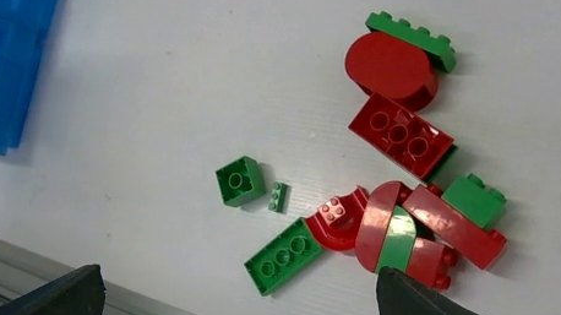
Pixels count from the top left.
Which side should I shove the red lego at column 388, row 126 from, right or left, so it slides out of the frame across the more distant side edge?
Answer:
Right
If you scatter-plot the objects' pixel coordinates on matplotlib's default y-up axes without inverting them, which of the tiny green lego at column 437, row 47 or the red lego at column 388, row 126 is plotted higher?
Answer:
The red lego
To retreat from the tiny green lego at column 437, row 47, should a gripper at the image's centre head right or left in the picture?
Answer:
Left
